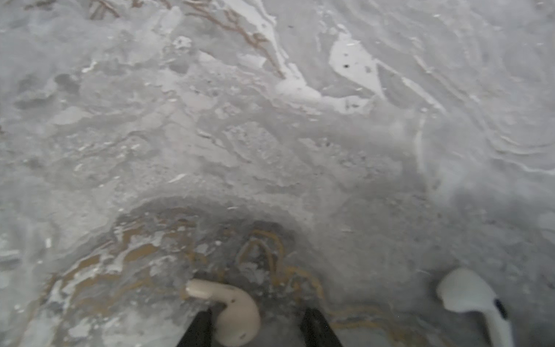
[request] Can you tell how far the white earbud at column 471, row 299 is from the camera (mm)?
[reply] It's roughly 93 mm from the lens.
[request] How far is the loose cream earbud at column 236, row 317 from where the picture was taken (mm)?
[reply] Looks like 88 mm.
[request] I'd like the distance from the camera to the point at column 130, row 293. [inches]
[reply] Close to 3.7 in.
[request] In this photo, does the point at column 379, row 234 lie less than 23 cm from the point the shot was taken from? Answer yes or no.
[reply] Yes
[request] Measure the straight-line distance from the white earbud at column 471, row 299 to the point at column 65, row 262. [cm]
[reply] approx 16.1 cm
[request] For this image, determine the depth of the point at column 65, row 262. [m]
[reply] That's 0.096 m.
